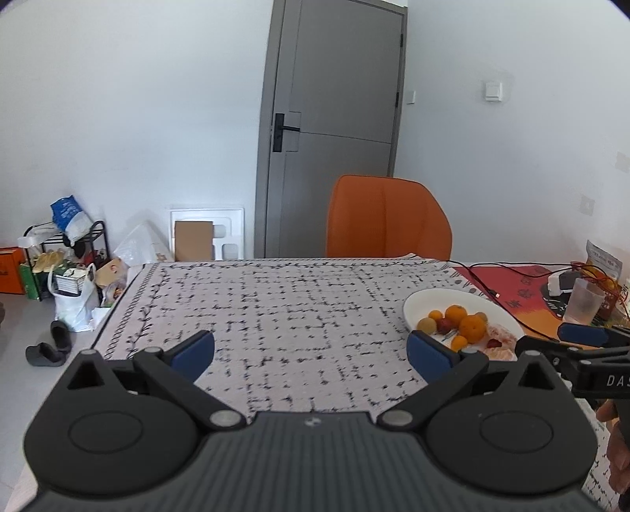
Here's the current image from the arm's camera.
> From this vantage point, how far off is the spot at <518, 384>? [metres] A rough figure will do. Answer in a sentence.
From where the picture was taken, the spot at <518, 384> is about 0.06 metres away.
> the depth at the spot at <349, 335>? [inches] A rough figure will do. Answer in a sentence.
Looking through the camera, the spot at <349, 335> is about 16 inches away.
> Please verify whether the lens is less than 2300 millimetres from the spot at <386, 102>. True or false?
True
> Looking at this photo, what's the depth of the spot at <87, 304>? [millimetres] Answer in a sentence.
In this image, the depth of the spot at <87, 304> is roughly 1271 millimetres.
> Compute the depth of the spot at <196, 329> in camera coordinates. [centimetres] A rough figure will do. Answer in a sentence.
The estimated depth of the spot at <196, 329> from the camera is 38 centimetres.
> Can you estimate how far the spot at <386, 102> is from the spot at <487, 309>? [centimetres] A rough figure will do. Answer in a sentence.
The spot at <386, 102> lies at a distance from the spot at <487, 309> of about 166 centimetres.
